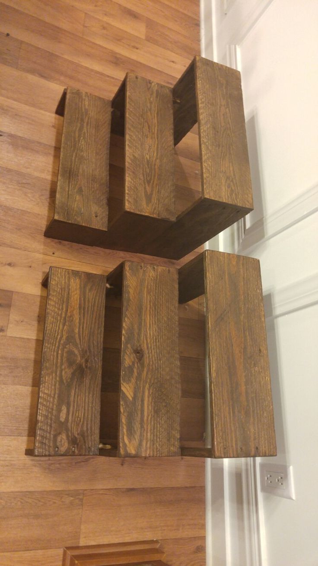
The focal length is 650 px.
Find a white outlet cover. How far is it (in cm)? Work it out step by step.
Pixel: (275, 471)
Endpoints: (260, 461), (295, 498)
Span in the image = √((295 - 260)² + (498 - 461)²) = 51 px
Physical span ≈ 11.5 cm
Depth = focal length · physical span / span in the image = 650 · 11.5 / 51 = 146.6 cm
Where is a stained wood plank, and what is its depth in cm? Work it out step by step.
Pixel: (240, 358)
Endpoints: (230, 255), (245, 455)
Span in the image = √((245 - 230)² + (455 - 255)²) = 201 px
Physical span ≈ 44.9 cm
Depth = focal length · physical span / span in the image = 650 · 44.9 / 201 = 145.2 cm
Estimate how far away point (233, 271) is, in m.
1.51
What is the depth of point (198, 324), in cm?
180.4
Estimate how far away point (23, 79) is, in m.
1.83
